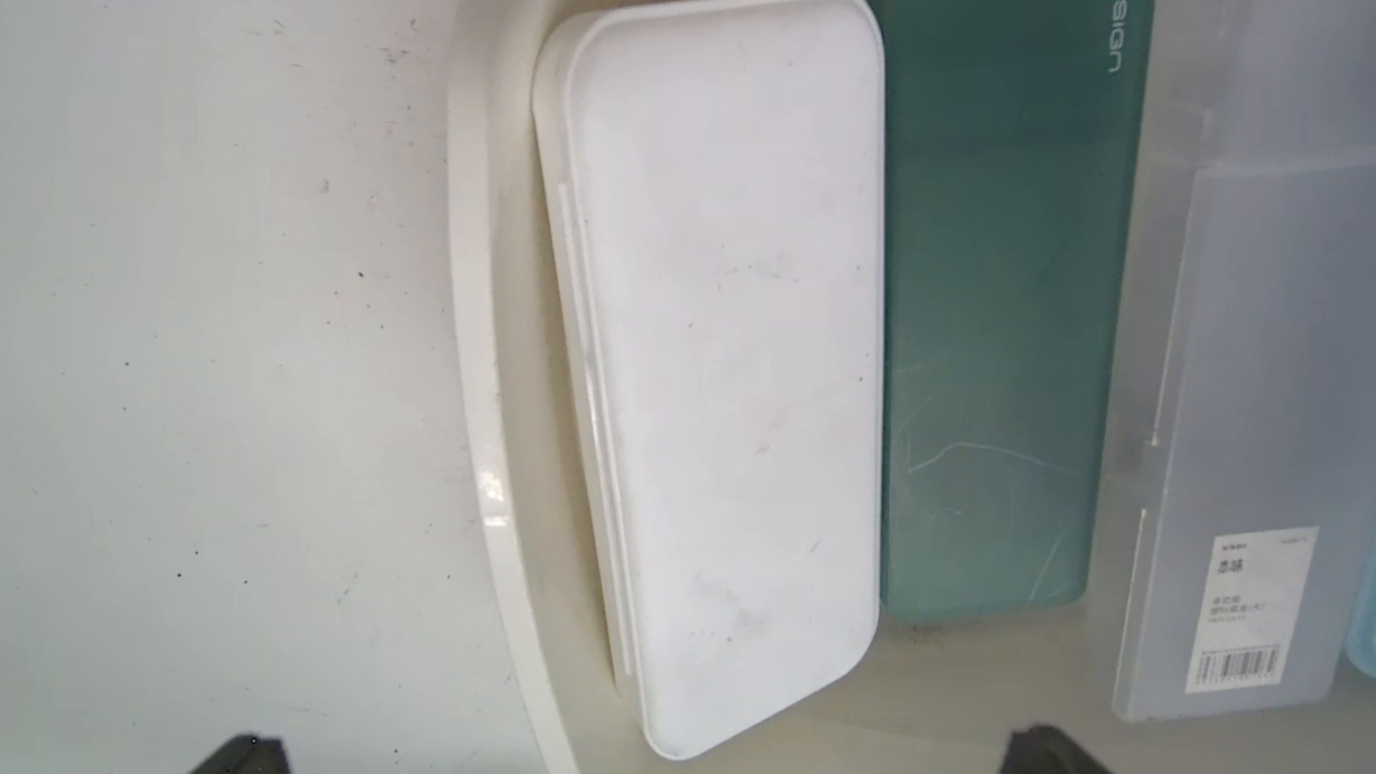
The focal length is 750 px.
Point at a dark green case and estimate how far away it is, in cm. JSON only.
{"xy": [1017, 10], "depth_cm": 19.6}
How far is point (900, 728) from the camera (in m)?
0.263
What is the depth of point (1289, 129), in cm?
19.1
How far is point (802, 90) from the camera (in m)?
0.182
